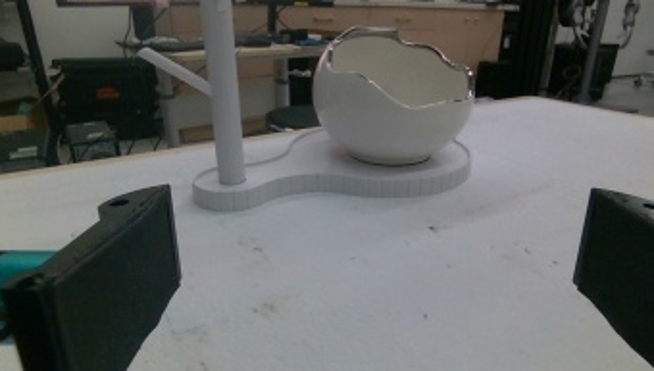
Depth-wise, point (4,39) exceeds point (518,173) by 2.109 m.
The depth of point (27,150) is 1.333 m.
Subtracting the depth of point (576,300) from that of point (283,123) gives 1.084 m.
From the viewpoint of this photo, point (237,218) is 0.293 m away.
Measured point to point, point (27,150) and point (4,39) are 1.679 m apart.
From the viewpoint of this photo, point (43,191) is 0.333 m away.
